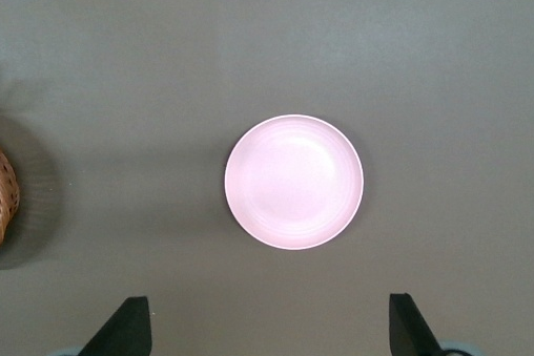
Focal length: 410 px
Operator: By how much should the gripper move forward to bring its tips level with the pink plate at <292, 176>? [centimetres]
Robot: 42.9 cm
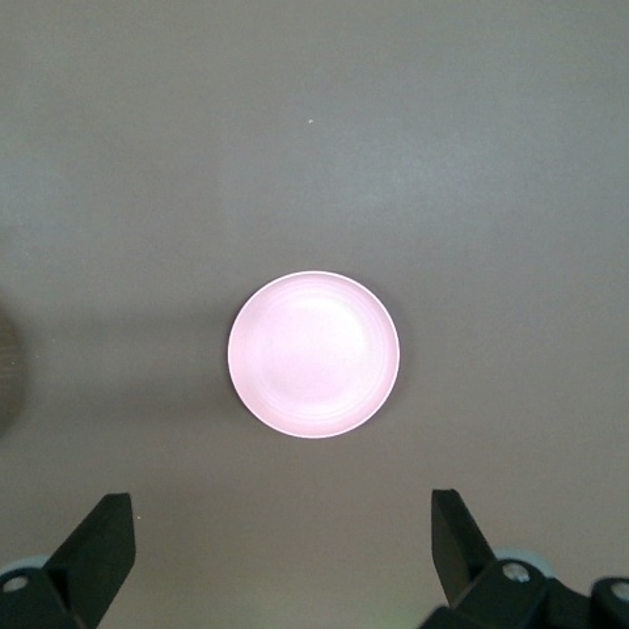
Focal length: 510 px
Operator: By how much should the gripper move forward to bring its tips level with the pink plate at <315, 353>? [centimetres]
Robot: 43.3 cm
